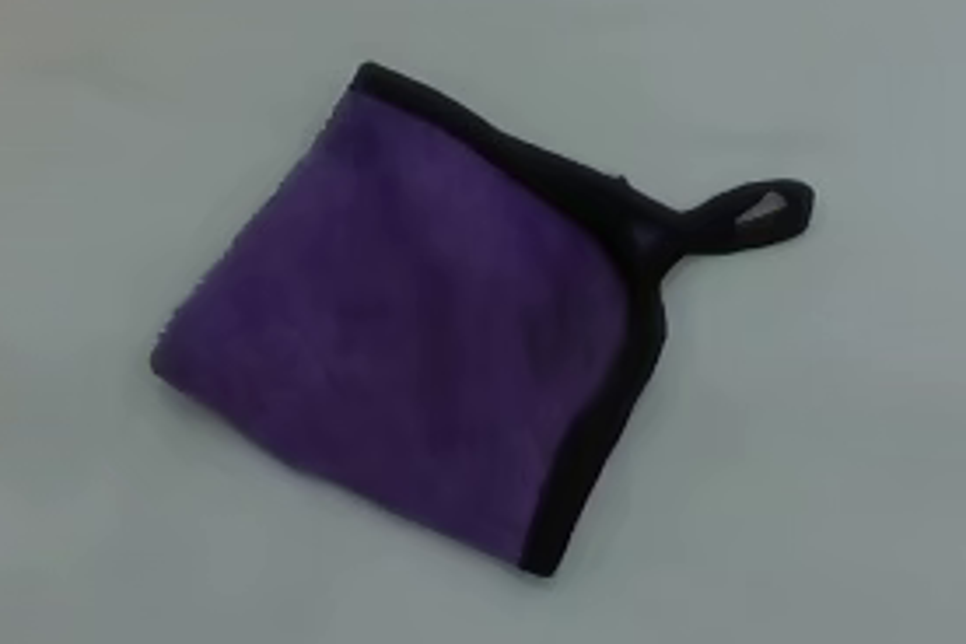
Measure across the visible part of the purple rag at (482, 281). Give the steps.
Real size: about 11.4 cm
Edge pixels: (306, 152), (639, 396)
Size in pixels = sqrt((639 - 306)^2 + (396 - 152)^2) = 413 px
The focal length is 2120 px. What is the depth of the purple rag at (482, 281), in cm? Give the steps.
Depth = focal length * real size / size in pixels = 2120 * 11.4 / 413 = 58.5 cm
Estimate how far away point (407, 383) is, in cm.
54.4
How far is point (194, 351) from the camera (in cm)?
53.8
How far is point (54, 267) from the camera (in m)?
0.569
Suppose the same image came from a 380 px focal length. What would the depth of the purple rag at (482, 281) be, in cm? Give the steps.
Depth = focal length * real size / size in pixels = 380 * 11.4 / 413 = 10.5 cm
